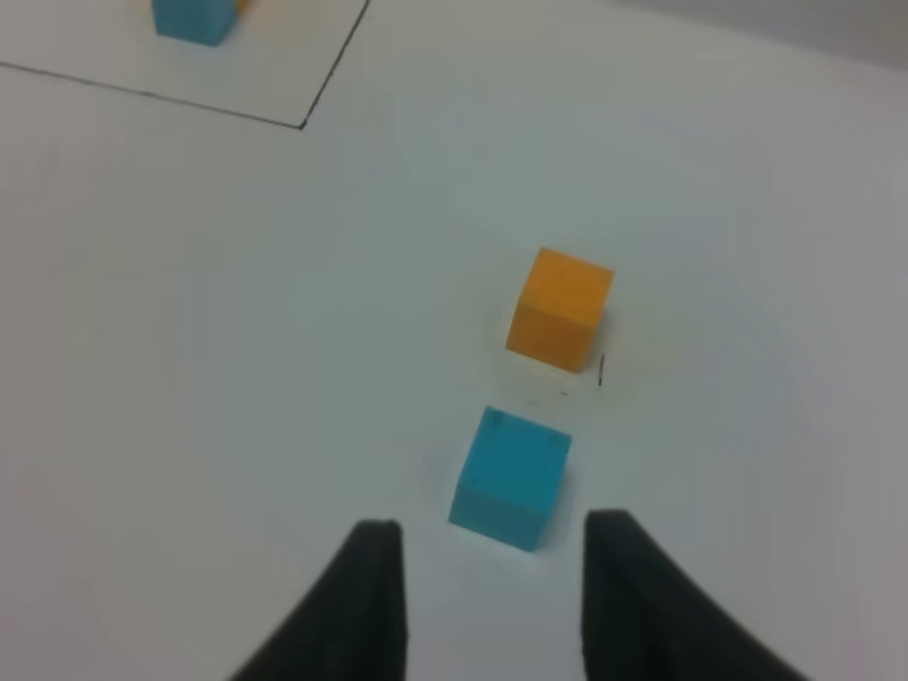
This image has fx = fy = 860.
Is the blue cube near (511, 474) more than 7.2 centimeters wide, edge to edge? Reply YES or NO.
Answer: NO
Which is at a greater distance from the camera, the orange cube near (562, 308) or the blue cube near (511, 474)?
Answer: the orange cube
